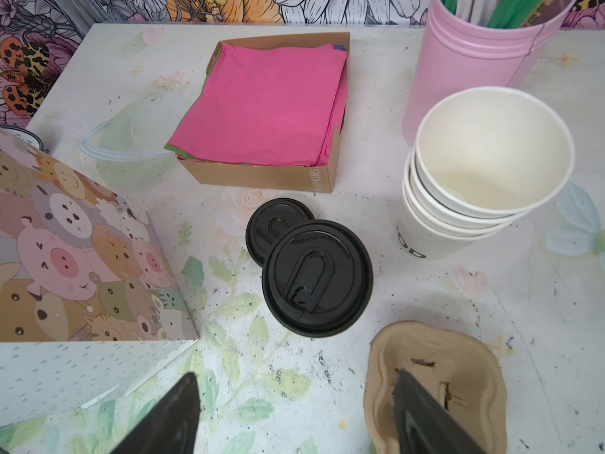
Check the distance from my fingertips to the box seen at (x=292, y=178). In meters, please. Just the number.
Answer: 0.275
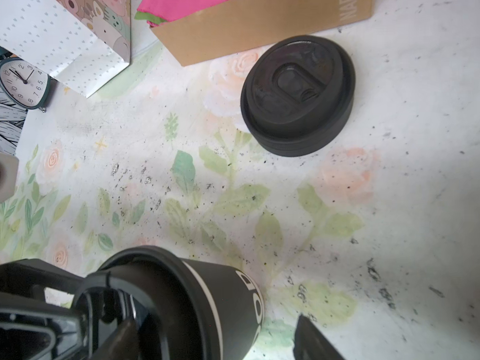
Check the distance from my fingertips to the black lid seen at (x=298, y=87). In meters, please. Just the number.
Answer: 0.164
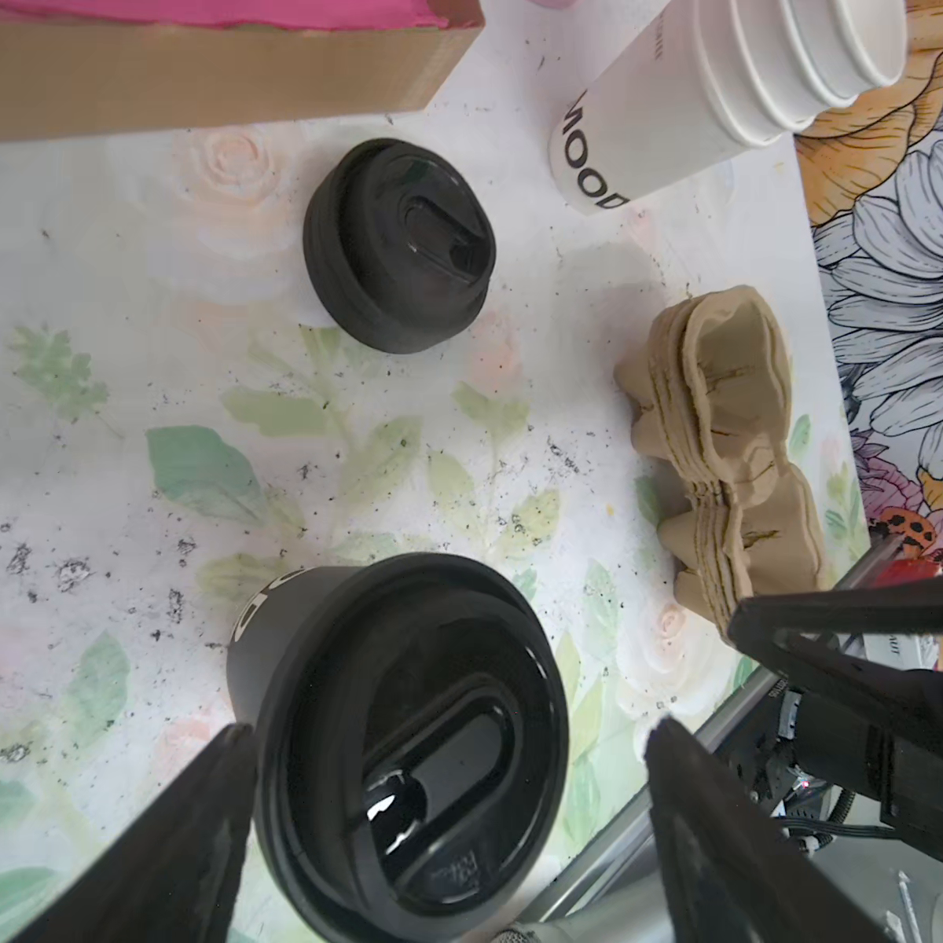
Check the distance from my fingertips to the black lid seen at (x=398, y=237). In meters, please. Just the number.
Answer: 0.193
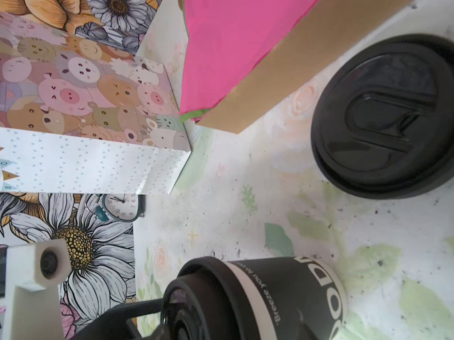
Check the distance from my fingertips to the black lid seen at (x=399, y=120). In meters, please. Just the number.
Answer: 0.132
